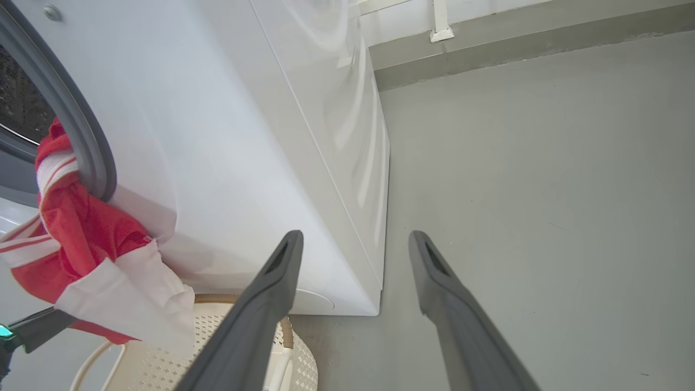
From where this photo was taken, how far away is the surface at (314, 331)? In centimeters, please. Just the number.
43.4
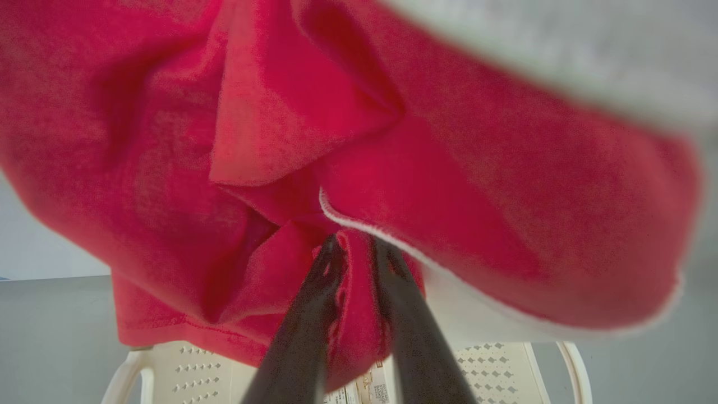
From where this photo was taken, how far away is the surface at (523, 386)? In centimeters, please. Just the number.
21.4
